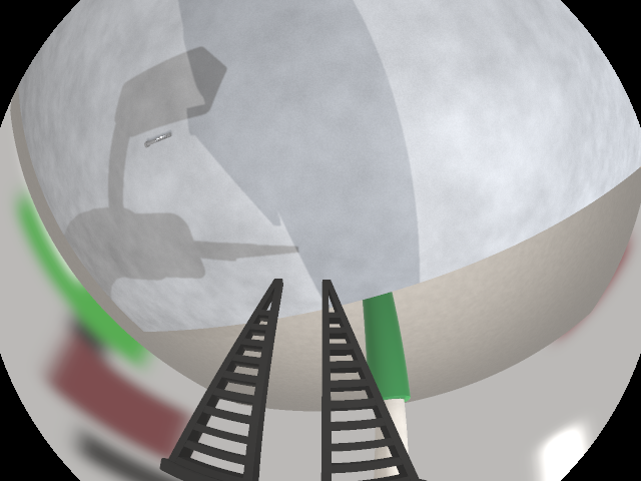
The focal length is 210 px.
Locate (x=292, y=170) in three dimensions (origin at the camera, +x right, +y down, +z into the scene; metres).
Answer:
(-0.016, -0.040, 0.117)

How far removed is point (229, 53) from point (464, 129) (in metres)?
0.14

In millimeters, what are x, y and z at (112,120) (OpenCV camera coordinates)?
(-170, -98, 92)

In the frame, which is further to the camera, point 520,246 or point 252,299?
point 520,246

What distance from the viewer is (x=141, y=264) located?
7.04 inches

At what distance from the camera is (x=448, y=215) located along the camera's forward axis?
0.405 ft

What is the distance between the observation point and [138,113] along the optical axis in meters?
0.09

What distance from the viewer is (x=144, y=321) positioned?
0.885 ft

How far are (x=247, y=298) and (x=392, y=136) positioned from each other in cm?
17.5

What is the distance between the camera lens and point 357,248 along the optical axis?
0.471 ft

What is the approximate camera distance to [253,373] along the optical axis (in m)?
2.24

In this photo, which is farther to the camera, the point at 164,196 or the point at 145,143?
the point at 164,196

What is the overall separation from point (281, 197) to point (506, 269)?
1.59 m

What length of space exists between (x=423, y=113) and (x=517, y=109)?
75mm

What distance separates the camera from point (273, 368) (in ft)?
6.68

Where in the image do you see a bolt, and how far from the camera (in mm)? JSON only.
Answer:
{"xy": [156, 139], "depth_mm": 102}

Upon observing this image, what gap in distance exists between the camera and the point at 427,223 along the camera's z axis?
12.8 cm

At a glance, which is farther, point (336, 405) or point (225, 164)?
point (225, 164)
